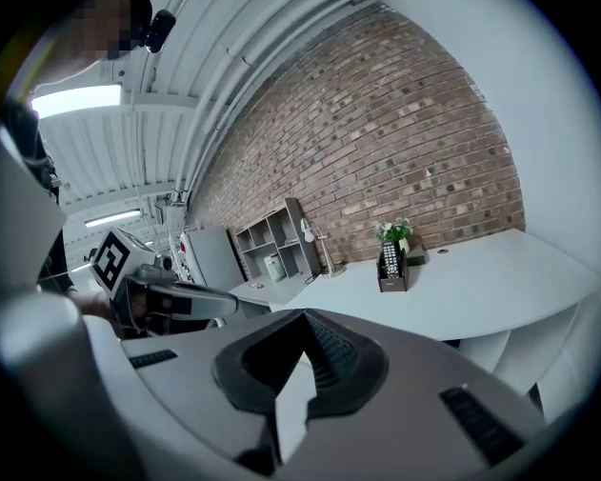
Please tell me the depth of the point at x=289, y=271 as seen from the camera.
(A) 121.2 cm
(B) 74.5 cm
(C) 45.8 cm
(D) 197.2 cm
A

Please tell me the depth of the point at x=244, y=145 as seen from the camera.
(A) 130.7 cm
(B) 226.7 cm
A

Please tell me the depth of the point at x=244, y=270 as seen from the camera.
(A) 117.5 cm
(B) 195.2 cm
B

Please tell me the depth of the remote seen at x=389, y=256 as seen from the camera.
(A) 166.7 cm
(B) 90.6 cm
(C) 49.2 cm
C

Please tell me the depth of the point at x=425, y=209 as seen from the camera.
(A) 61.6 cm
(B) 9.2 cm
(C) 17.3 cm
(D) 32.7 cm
A

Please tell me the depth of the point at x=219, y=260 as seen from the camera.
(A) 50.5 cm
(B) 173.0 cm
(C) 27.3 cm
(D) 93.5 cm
B

